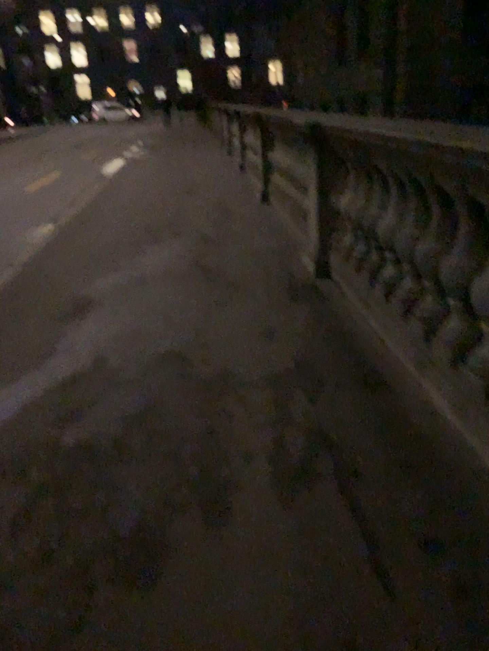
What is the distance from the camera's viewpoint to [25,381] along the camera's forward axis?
2732 millimetres

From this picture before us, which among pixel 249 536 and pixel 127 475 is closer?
pixel 249 536

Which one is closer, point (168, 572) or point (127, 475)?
point (168, 572)

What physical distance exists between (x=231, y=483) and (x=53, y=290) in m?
2.73

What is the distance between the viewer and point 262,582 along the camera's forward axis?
1.51 meters

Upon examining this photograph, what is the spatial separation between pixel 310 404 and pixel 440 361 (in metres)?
0.56

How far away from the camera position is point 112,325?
3.35 metres

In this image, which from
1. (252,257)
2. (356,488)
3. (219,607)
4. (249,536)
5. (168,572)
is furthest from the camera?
(252,257)

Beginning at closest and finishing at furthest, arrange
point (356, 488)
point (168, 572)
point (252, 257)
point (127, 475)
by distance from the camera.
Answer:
point (168, 572)
point (356, 488)
point (127, 475)
point (252, 257)

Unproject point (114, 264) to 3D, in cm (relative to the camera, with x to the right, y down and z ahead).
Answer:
(-109, -46, 461)

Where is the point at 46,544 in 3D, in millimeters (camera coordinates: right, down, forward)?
(-619, 709, 1711)

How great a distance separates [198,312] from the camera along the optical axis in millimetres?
3434

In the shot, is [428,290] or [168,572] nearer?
[168,572]

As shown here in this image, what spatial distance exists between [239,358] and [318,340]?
44 centimetres

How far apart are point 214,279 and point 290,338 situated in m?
1.23

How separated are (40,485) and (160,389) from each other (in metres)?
0.73

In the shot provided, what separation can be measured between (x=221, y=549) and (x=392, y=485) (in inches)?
23.9

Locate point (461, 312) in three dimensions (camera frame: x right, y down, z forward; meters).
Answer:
(0.84, -0.02, 2.11)

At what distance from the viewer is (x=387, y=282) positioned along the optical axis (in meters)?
2.86

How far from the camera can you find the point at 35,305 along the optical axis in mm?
3824

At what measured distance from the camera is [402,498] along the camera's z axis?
1.76m

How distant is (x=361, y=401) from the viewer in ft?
7.57

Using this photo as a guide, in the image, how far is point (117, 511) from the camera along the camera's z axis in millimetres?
1818
